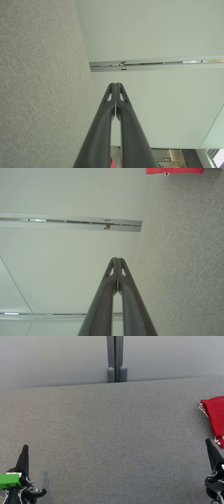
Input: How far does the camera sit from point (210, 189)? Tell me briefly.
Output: The depth is 5.5 inches.
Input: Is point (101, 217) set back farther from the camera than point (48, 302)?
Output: nope
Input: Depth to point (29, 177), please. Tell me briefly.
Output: It's about 15.6 inches away.
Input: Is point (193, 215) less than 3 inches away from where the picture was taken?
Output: nope
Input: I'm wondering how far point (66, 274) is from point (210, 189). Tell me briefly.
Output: Approximately 24.6 inches.
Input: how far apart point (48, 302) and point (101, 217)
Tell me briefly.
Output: ~24.2 inches
